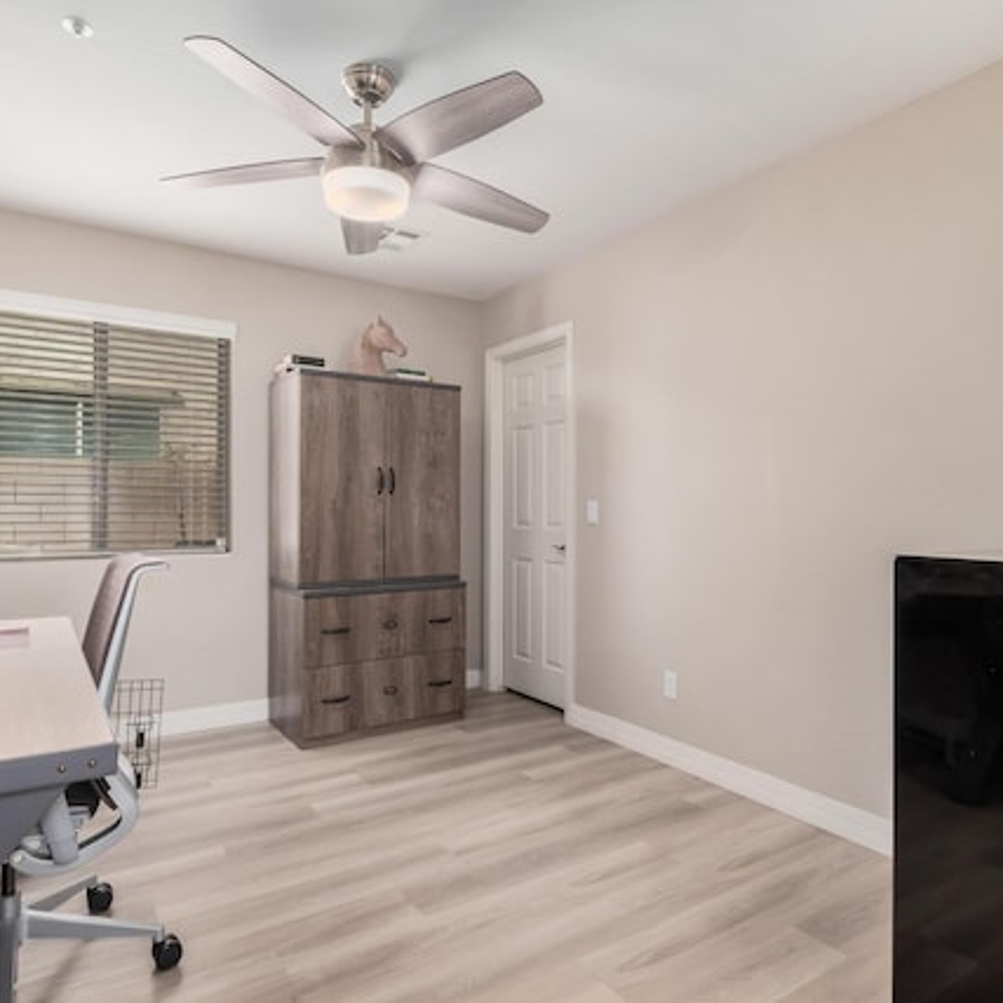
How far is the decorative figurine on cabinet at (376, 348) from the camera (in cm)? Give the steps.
Edge pixels: (354, 368), (395, 331)
True span ≈ 30.2 cm
Apparent span = √((395 − 354)² + (368 − 331)²) = 55 px
Focal length ≈ 700 px
Depth = focal length × true span ÷ apparent span = 700 × 30.2 ÷ 55 = 384.4 cm
